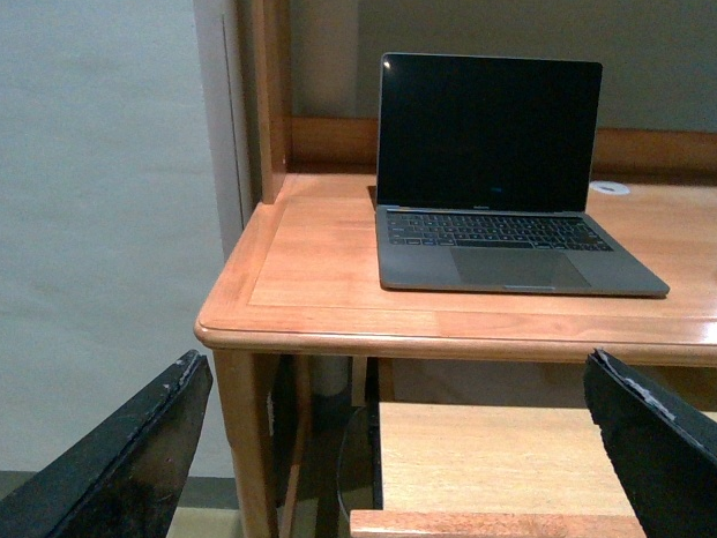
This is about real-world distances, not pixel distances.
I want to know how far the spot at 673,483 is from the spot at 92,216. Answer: 74.0cm
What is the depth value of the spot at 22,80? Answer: About 57.2cm.
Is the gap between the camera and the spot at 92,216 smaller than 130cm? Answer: Yes.
